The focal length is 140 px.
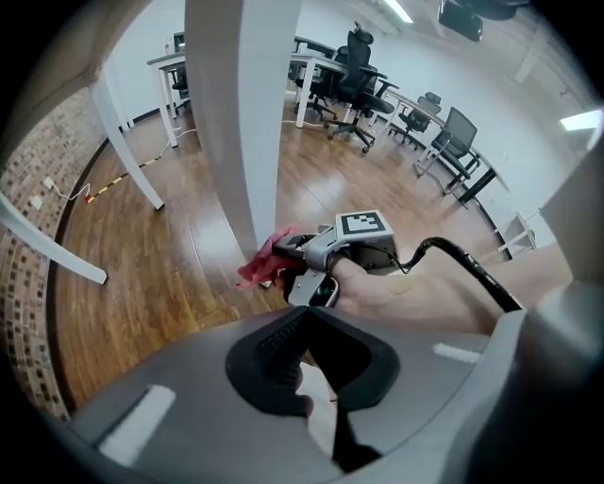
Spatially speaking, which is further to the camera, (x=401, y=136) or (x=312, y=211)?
(x=401, y=136)

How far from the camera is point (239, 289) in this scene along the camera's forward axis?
19.86 inches

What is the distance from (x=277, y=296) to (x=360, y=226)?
0.46 m

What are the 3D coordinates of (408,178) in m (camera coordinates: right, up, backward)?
(1.107, 0.642, -1.277)

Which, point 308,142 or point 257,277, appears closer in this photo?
point 257,277

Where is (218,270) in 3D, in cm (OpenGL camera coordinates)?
(-35.2, -13.4, -52.0)

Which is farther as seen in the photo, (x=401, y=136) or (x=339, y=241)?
(x=401, y=136)

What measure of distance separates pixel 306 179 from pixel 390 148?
65.38 inches

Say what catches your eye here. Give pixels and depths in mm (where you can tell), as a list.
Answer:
- upright counter leg [240, 123]
- cloth [261, 267]: 237 mm

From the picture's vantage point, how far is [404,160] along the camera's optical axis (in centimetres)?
156.0

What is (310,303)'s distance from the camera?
0.13 m

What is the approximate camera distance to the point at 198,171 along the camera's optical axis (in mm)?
762

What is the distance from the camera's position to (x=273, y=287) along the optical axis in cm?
53.5

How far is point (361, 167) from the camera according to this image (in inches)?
44.14

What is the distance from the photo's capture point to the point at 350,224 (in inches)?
6.97

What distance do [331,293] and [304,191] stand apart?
2.482 feet

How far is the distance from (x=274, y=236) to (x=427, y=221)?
51.00 inches

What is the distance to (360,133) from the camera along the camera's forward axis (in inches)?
50.71
